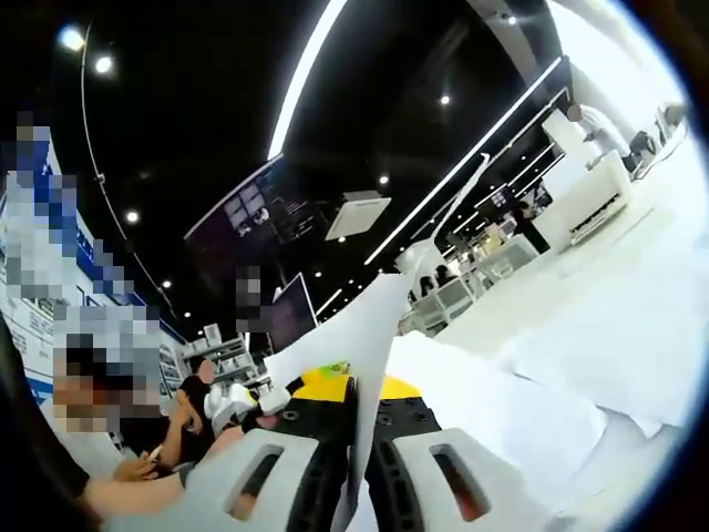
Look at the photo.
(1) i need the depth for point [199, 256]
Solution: 0.8 m.
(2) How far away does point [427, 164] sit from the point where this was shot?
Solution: 3.6 m.
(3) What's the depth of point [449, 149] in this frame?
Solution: 3.4 m.
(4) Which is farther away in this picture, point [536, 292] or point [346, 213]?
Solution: Point [346, 213].
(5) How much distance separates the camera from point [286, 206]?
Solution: 0.8 m.
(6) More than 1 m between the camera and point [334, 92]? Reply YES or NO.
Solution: YES.
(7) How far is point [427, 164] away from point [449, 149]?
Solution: 0.5 m.
